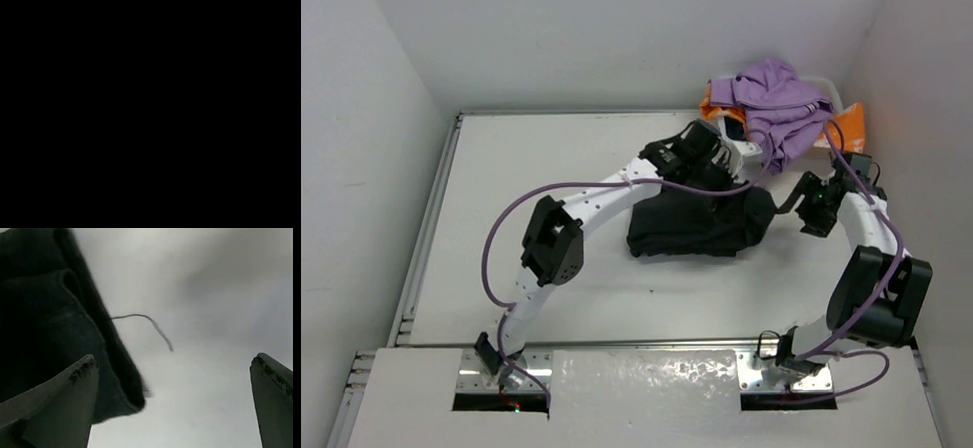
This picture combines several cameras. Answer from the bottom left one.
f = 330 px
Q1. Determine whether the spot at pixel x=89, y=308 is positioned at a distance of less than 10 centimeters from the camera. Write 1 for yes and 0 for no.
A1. 0

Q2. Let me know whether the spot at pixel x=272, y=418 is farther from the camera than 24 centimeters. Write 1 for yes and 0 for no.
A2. 0

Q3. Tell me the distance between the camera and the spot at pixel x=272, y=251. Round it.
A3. 19 centimeters

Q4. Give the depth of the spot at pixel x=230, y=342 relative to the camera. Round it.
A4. 24 centimeters

